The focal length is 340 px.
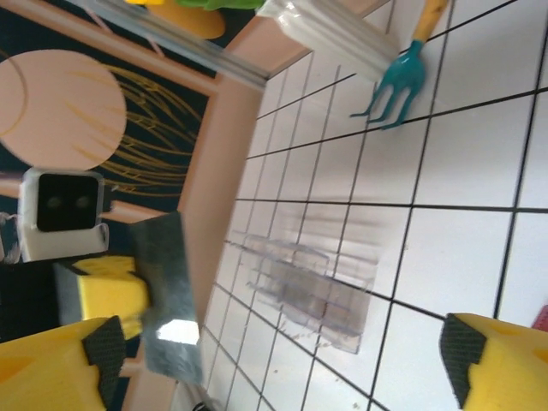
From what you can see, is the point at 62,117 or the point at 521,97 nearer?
the point at 521,97

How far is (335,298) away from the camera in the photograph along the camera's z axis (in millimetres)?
418

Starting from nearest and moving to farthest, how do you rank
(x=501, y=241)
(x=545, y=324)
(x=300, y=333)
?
(x=545, y=324)
(x=501, y=241)
(x=300, y=333)

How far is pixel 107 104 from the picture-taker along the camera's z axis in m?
0.74

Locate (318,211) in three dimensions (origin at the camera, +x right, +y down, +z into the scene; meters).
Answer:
(0.066, 0.003, 0.497)

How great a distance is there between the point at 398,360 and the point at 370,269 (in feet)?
0.33

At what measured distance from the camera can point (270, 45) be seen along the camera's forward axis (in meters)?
0.73

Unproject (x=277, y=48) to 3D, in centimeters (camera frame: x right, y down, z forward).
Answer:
(0.9, -34.9, 73.0)

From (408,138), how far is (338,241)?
0.15 metres

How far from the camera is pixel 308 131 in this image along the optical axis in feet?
1.91

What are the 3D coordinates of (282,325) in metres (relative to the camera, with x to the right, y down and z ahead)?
(0.013, 0.174, 0.503)

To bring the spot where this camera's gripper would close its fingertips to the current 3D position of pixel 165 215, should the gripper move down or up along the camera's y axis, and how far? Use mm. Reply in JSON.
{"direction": "up", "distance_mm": 31}

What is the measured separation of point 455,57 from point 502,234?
0.645 ft

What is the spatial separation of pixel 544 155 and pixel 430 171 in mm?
99

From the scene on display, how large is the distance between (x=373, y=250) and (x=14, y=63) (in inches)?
29.92

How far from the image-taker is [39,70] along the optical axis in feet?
2.23

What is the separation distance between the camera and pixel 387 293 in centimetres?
35.2

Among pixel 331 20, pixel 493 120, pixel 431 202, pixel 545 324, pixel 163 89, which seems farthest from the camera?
pixel 163 89

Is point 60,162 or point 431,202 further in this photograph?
point 60,162

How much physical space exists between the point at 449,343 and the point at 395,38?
45.3 centimetres

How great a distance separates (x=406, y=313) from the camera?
1.072ft

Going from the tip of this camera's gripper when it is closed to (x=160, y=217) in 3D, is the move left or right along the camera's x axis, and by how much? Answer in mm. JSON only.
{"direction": "left", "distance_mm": 62}

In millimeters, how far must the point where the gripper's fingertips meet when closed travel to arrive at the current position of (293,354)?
406

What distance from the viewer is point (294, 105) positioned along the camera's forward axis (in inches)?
25.90

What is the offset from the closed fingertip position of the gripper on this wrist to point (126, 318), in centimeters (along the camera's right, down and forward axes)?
(-8.4, 2.6, 9.3)

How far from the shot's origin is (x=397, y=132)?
15.68 inches

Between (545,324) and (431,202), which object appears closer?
(545,324)
